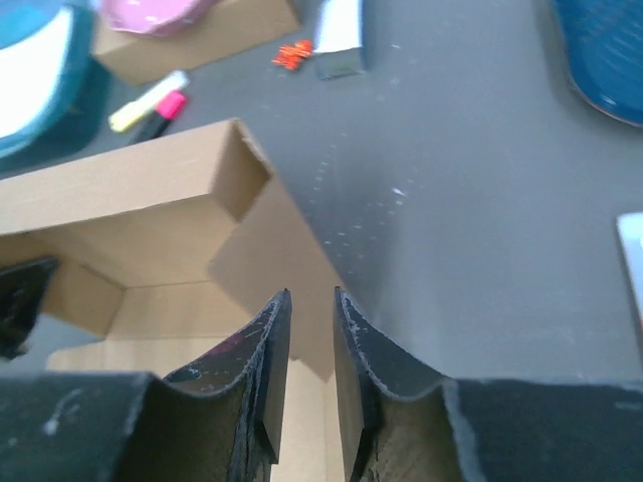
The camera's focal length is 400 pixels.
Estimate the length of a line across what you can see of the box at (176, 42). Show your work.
Real size ≈ 26.1 cm
Edges: (94, 55), (299, 24)
Size in the image = √((299 - 94)² + (55 - 24)²) = 207 px
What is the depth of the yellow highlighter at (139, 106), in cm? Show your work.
Real size ≈ 12.4 cm
Edges: (110, 127), (186, 75)
Size in the image = √((186 - 110)² + (127 - 75)²) = 92 px
Distance from the camera = focal length × real size / size in the image = 400 × 12.4 / 92 = 53.9 cm
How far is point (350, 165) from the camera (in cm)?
39.2
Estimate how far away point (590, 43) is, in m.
0.315
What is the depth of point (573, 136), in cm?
32.5
